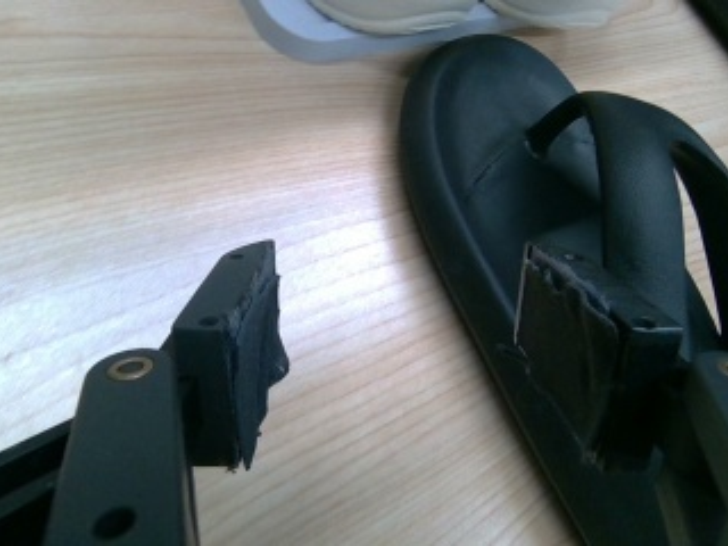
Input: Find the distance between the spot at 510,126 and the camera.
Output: ~8.4in.
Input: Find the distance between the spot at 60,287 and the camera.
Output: ~5.4in.
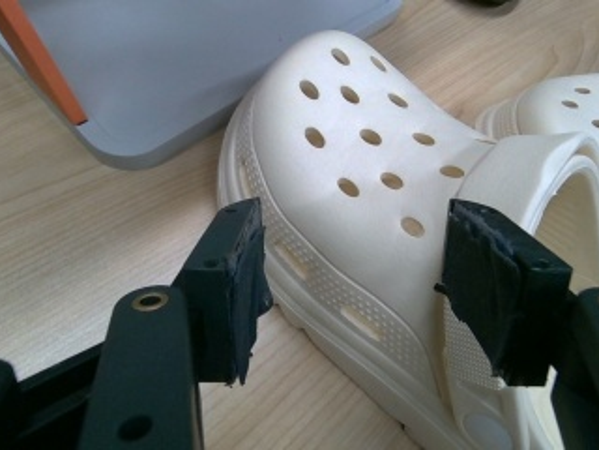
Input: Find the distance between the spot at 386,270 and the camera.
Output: ~5.5in.
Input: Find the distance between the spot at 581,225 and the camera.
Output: ~5.9in.
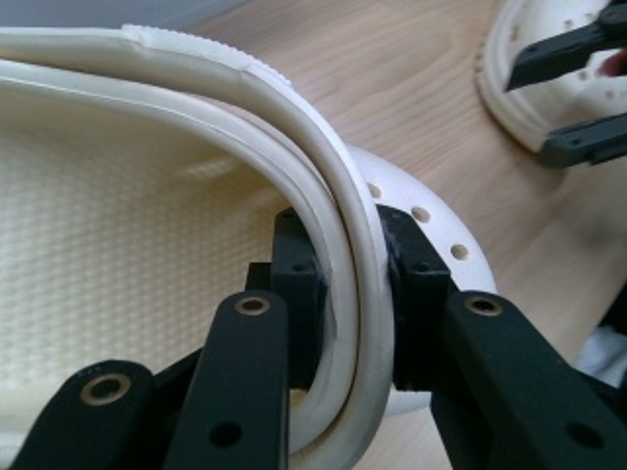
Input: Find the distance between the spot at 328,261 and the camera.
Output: ~3.4in.
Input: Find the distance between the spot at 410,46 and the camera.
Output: ~13.4in.
